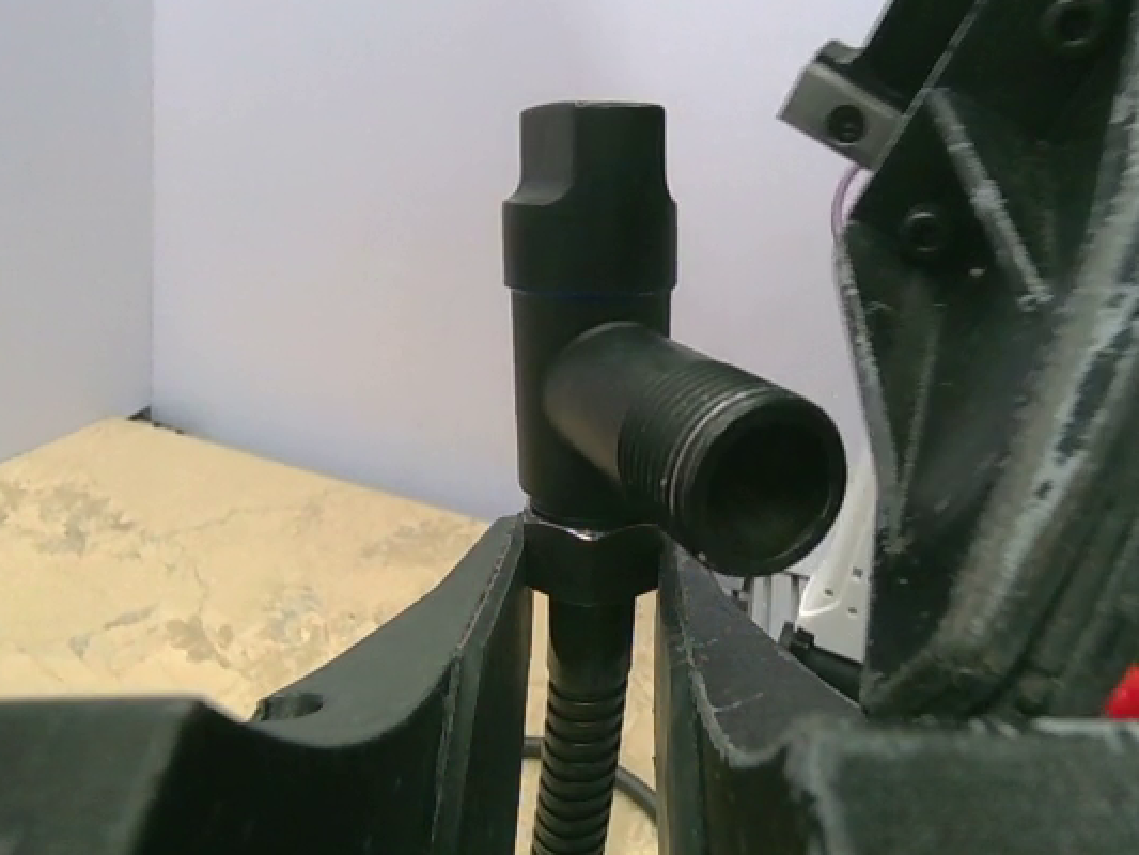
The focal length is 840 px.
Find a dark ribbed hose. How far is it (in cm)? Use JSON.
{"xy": [590, 638], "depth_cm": 13.6}
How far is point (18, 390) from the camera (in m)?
0.809
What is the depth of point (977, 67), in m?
0.105
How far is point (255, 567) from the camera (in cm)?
73.5
